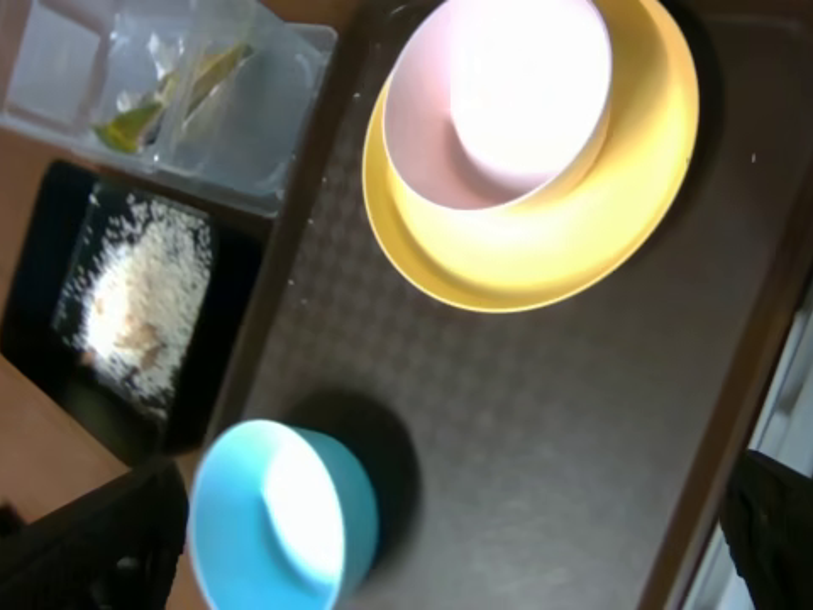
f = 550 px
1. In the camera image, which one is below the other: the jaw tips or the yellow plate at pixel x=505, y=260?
the jaw tips
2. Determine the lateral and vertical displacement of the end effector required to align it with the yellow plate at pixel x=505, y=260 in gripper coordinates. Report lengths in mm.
right 31mm, down 31mm
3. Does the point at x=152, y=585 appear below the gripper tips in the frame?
yes
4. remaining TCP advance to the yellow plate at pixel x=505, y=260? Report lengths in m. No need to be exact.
0.21m
